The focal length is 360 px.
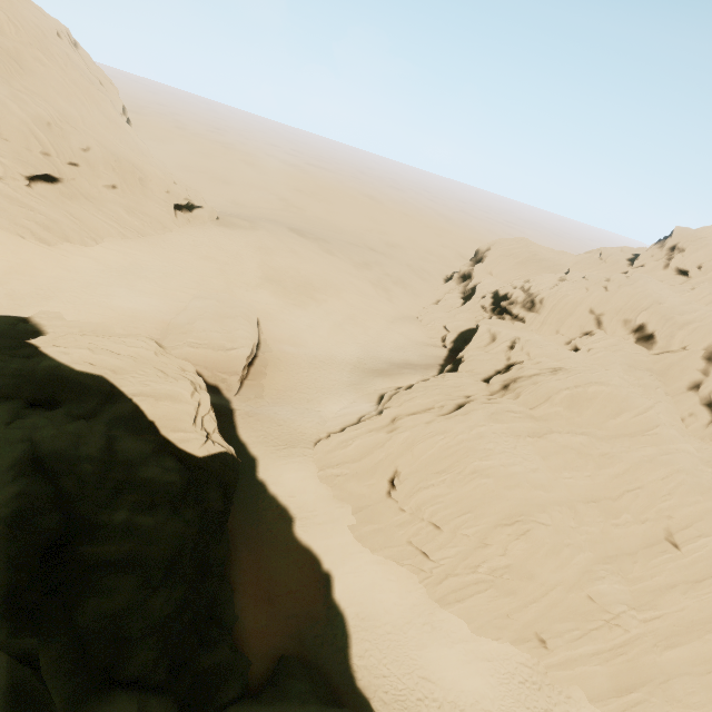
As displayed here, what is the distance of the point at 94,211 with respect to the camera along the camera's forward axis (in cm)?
4019

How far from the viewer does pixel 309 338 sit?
43344 millimetres

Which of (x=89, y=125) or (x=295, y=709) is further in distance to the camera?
(x=89, y=125)

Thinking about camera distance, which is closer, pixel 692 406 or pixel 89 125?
pixel 692 406

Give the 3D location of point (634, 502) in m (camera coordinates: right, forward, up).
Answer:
(20.73, 26.48, -10.88)

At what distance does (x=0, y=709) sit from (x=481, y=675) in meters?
27.6

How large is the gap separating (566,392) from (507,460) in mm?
8075

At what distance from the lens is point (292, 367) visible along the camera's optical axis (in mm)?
39031

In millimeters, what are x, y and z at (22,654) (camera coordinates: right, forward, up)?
(-5155, 5508, -4621)

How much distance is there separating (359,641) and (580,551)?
16.0m

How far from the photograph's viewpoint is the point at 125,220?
4247 centimetres

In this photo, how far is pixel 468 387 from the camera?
3312cm

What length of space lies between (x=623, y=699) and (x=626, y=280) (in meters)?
38.6

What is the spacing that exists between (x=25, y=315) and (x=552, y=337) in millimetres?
54856

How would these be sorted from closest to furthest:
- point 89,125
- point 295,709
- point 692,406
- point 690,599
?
point 295,709 < point 690,599 < point 692,406 < point 89,125

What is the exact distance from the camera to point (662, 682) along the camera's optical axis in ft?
78.8

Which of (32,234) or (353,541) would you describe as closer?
(353,541)

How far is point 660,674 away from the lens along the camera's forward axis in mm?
23969

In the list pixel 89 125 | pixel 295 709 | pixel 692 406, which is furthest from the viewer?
pixel 89 125

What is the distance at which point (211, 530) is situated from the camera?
1778 centimetres

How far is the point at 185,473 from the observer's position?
17.3 m

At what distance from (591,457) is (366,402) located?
1941cm

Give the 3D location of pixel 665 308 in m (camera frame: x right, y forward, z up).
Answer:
(32.88, 37.78, 5.02)
